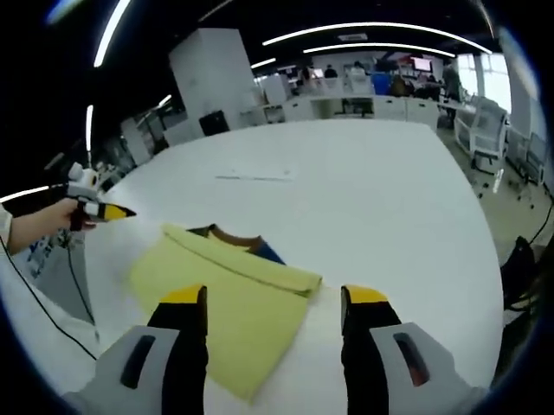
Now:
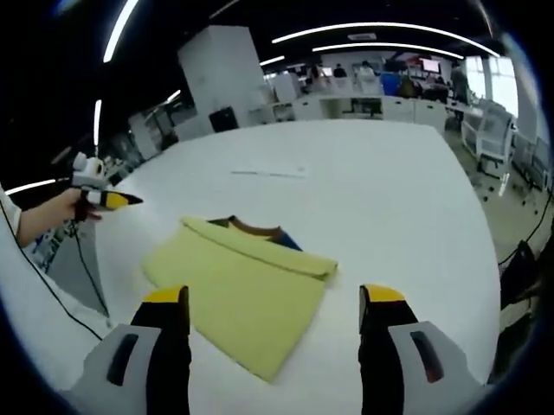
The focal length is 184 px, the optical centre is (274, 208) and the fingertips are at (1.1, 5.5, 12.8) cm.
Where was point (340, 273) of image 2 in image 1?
[325, 287]
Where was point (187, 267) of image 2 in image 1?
[169, 279]
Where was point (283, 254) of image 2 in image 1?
[263, 267]
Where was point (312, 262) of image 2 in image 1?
[293, 276]
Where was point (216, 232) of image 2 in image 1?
[196, 242]
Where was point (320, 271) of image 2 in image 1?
[302, 288]
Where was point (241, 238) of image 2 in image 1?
[221, 248]
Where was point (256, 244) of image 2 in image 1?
[235, 255]
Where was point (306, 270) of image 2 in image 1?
[287, 285]
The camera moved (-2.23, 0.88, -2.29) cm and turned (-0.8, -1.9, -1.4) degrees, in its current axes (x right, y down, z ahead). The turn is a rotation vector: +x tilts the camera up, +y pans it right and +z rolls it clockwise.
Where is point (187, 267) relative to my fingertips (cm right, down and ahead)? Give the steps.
Same point in image 1: (169, 279)
Lens distortion: too large to triangulate
Depth by eye ~ 30.8 cm
Right of the camera ~ -16.4 cm
Down from the camera ~ 11.2 cm
From the fingertips = (right, down, depth) - fingertips = (-16.4, 11.2, 30.8) - (1.1, 5.5, 12.8) = (-17.5, 5.7, 18.0) cm
If I closed now, would that point be between the fingertips? no
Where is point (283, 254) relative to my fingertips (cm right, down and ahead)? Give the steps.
Same point in image 1: (263, 267)
Lens distortion: small
With the camera's turn undone = (263, 267) rotated by (0.8, 1.9, 1.4) degrees = (268, 264)
Disparity in x = 268 - 283 = -15 px
Pixels from centre = 268 - 274 = -6 px
Depth = (focal length * move right - pixels from centre * move ahead) / disparity = (184 * (-2.23) - (-6) * (-2.29)) / (-15) = (-410.32 - 13.74) / (-15) = -424.06 / (-15) = 28.3 cm
Right of the camera ~ 1.4 cm
Down from the camera ~ 7.3 cm
From the fingertips = (right, down, depth) - fingertips = (1.4, 7.3, 28.3) - (1.1, 5.5, 12.8) = (0.3, 1.8, 15.5) cm
If I closed now, would that point be between the fingertips? no
